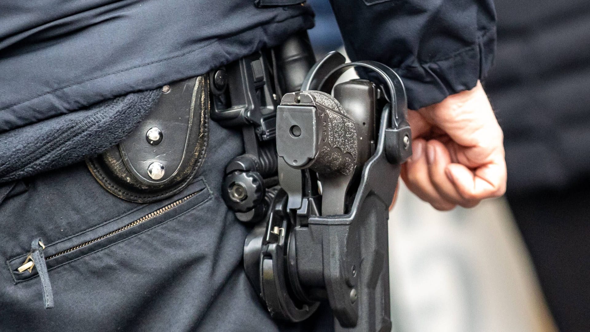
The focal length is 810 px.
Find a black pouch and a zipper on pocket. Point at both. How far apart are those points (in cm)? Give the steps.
Black pouch: at (159, 147), depth ≈ 60.1 cm
Zipper on pocket: at (128, 226), depth ≈ 60.4 cm
Difference across the image ≈ 6.4 cm
Depth difference = 60.4 - 60.1 = 0.3 cm
Total distance = √(difference across the image² + depth difference²) = √(6.4² + 0.3²) = 6.4 cm
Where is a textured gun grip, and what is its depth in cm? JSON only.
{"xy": [334, 137], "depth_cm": 59.3}
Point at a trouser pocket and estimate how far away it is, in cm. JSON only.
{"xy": [100, 241], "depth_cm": 59.4}
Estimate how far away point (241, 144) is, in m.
0.673
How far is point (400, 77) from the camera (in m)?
0.689
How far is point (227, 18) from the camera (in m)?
0.613
